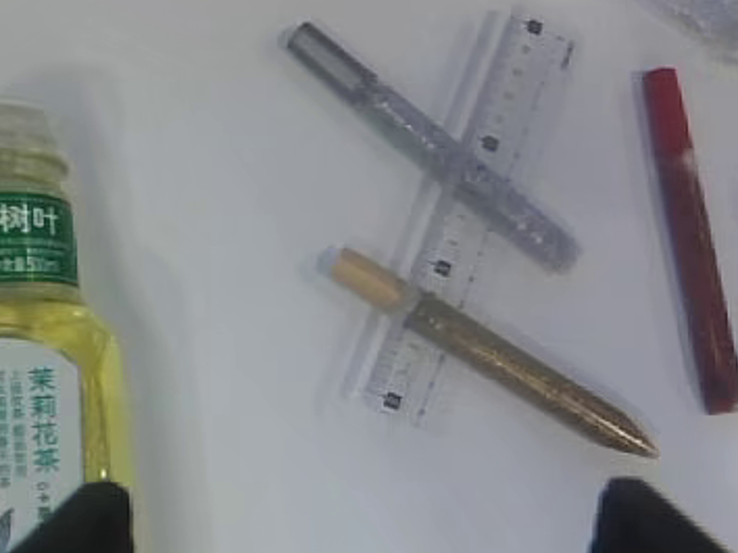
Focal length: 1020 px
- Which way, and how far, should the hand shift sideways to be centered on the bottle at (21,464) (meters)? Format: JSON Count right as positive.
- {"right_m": -0.089}
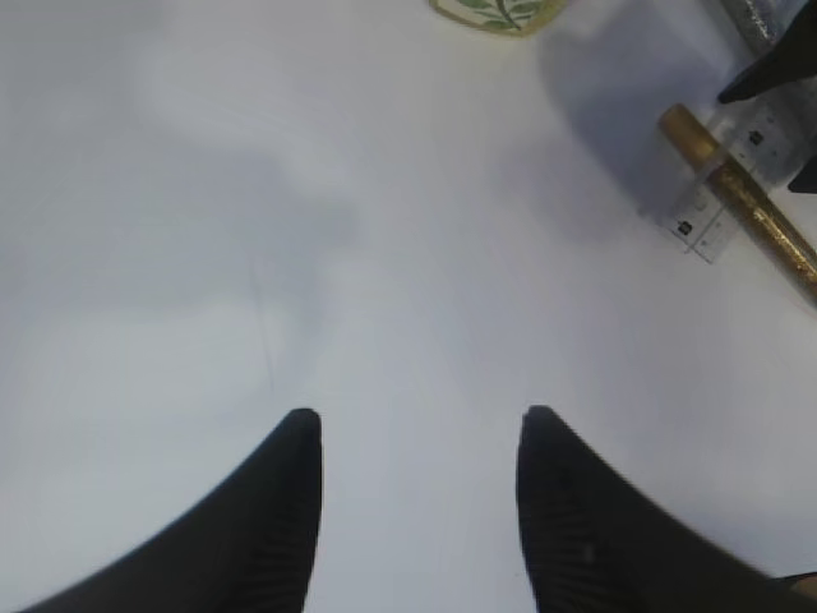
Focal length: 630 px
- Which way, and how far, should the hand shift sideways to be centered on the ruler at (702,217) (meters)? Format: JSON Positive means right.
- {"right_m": 0.124}
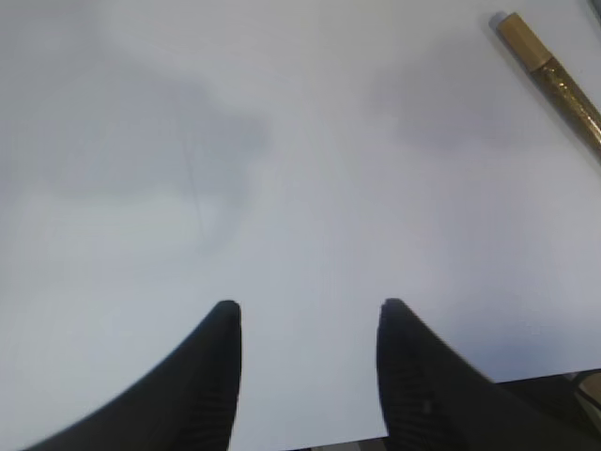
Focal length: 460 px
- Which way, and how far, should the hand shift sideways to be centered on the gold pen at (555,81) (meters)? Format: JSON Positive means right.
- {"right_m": 0.132}
